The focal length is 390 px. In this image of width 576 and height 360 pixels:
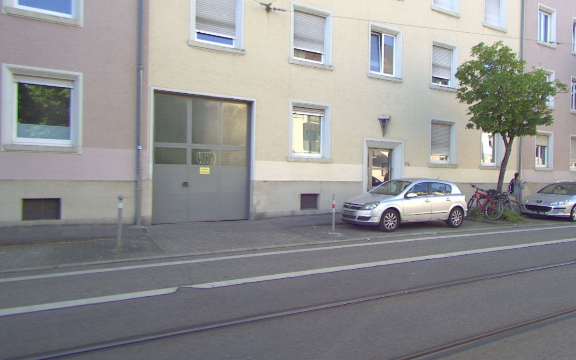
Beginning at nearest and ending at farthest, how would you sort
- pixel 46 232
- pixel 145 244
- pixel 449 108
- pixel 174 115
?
1. pixel 145 244
2. pixel 46 232
3. pixel 174 115
4. pixel 449 108

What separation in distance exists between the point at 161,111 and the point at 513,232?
34.1 feet

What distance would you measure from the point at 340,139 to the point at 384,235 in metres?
4.97

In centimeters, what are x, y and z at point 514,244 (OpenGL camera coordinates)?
(511, -139, -850)

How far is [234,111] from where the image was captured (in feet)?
46.7

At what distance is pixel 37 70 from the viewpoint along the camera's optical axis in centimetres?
985

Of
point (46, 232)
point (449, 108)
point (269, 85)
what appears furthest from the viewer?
point (449, 108)

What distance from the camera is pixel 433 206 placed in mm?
11238

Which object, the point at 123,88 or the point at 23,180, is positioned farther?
the point at 123,88

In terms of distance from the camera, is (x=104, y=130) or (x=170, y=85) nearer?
(x=104, y=130)

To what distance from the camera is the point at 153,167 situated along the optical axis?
11424 mm

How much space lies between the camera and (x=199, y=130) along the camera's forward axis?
12.0 metres

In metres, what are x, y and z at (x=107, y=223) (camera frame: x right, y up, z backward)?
(-4.79, -1.11, -10.61)

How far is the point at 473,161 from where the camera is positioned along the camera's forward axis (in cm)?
1730

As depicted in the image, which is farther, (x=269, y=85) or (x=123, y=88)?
(x=269, y=85)

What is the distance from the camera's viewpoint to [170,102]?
455 inches

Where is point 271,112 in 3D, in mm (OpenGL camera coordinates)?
(-523, 2120, -12700)

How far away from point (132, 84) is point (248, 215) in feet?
16.4

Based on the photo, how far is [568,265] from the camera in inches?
252

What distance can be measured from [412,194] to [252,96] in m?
5.75

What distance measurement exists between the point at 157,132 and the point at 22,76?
3.36m

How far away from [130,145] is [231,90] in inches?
131

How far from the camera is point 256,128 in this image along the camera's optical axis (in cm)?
1246
